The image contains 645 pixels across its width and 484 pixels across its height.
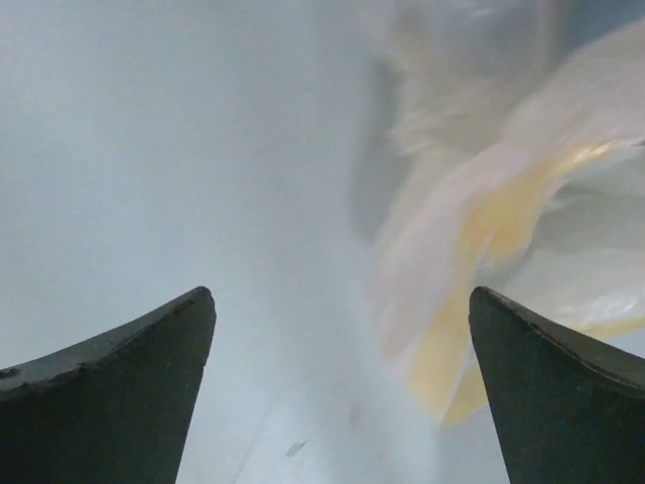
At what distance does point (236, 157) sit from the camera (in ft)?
0.87

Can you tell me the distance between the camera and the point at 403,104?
27.3 centimetres

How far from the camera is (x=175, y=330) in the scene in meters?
0.12

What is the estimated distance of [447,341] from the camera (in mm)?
189

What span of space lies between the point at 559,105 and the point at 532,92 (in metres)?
0.02

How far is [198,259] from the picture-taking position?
27.3 centimetres

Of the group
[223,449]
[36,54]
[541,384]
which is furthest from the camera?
[223,449]

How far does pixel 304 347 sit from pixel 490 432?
161 mm

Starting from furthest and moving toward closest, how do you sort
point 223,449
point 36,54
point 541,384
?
point 223,449 → point 36,54 → point 541,384

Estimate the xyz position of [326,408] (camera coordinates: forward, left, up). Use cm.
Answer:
(30.2, -0.3, -11.6)

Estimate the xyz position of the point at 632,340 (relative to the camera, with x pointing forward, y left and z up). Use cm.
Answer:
(32.7, -24.3, -7.7)

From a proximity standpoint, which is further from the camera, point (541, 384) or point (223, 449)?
point (223, 449)

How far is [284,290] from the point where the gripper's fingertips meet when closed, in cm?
13.8

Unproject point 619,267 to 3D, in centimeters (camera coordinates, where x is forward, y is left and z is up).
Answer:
(26.4, -18.7, -1.6)

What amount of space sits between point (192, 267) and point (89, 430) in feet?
0.66

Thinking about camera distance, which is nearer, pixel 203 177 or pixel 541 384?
pixel 541 384

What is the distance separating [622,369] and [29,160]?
29.0cm

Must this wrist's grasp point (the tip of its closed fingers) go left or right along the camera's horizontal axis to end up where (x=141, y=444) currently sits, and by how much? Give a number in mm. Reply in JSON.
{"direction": "left", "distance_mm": 45}

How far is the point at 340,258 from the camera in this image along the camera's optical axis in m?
0.28

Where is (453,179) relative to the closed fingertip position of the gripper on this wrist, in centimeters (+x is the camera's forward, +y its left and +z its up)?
(5.5, -5.7, 4.6)

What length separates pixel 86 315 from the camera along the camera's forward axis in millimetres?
269

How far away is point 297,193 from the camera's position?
0.27 meters

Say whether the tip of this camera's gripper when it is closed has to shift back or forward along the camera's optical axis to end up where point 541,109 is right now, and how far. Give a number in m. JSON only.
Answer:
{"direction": "forward", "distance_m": 0.035}

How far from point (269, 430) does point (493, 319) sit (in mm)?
224

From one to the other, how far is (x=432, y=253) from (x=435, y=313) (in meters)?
0.03

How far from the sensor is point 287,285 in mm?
283
